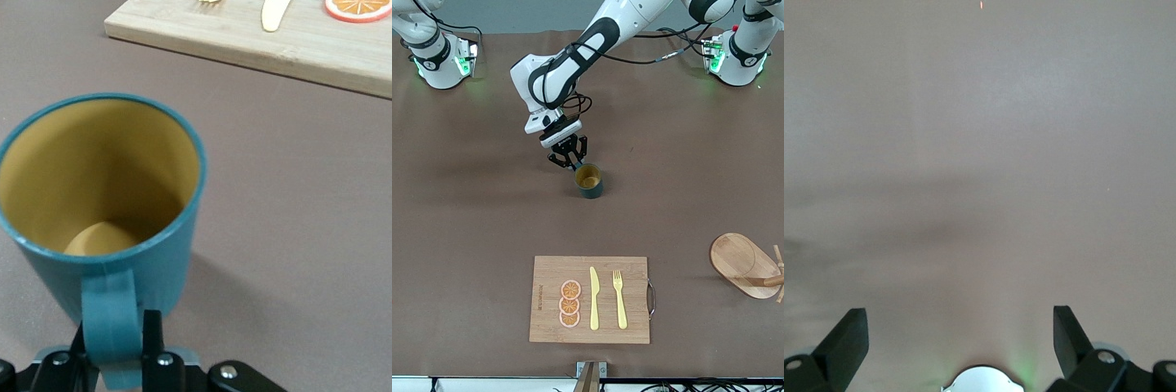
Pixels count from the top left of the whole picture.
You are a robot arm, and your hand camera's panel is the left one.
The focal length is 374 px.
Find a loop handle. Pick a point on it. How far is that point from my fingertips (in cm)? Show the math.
Where the fingertips would meet: pixel (122, 346), depth ~ 16.4 cm
Loop handle: pixel (107, 323), depth ~ 11.7 cm
Ahead = object depth - fingertip depth = 11.7 - 16.4 = -4.7 cm
Right of the fingertips ~ -0.2 cm
Down from the fingertips ~ -2.5 cm
Distance = sqrt(ahead**2 + right**2 + down**2) = sqrt((-4.7)**2 + (-0.2)**2 + (-2.5)**2) = 5.3 cm
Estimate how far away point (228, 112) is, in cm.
29.6
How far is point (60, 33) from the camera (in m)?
0.405
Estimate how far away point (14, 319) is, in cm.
21.3
